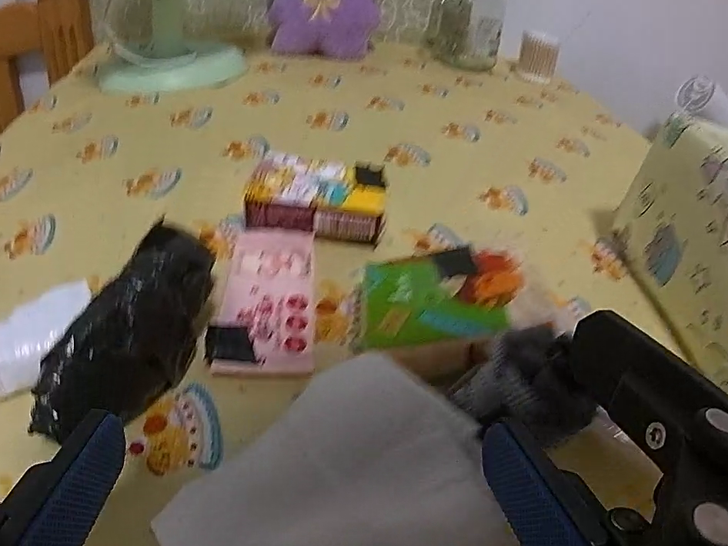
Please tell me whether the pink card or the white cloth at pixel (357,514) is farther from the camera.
The pink card.

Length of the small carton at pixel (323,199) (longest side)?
7.2 centimeters.

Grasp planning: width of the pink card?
3.9 centimeters.

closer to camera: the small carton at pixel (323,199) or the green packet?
The green packet.

